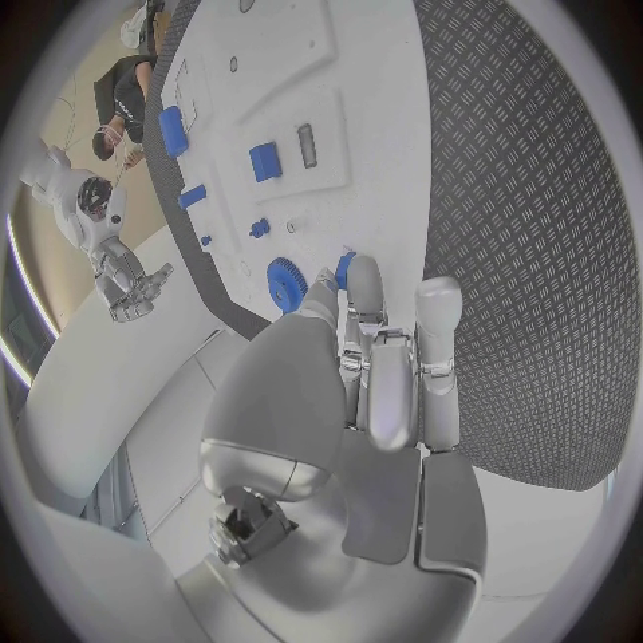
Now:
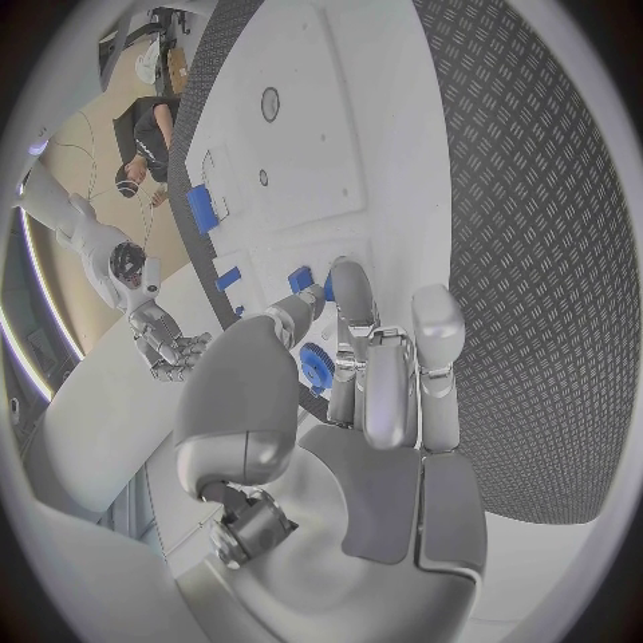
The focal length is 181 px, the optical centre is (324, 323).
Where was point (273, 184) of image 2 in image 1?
[243, 67]
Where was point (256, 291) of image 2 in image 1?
[222, 210]
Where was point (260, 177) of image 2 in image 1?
[231, 66]
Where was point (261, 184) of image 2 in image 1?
[231, 71]
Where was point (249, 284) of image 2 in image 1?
[215, 203]
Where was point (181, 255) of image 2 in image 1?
[157, 218]
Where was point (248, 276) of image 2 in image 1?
[214, 193]
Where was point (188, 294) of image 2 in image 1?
[163, 258]
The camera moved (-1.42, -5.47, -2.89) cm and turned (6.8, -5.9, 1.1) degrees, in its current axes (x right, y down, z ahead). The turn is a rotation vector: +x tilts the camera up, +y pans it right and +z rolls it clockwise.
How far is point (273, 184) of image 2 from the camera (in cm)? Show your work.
Same point in image 1: (243, 67)
Lens distortion: too large to triangulate
Depth ≈ 13.1 cm
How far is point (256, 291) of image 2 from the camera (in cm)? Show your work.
Same point in image 1: (222, 210)
Lens distortion: too large to triangulate
Depth ≈ 24.6 cm
